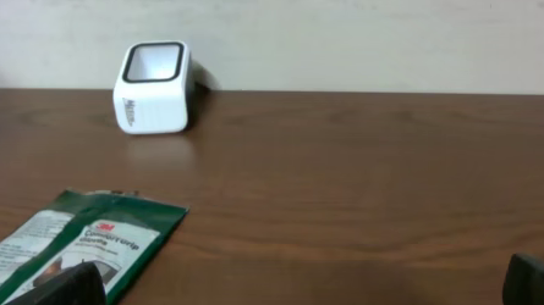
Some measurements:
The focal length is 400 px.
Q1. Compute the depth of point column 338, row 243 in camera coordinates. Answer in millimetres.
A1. Point column 338, row 243 sits about 332 millimetres away.

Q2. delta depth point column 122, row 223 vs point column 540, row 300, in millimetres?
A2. Around 274 millimetres deeper.

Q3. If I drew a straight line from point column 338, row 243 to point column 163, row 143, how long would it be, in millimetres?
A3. Straight line: 263 millimetres.

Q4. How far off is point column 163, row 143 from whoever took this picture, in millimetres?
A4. It's about 493 millimetres away.

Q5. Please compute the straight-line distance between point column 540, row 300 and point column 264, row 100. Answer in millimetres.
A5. Around 526 millimetres.

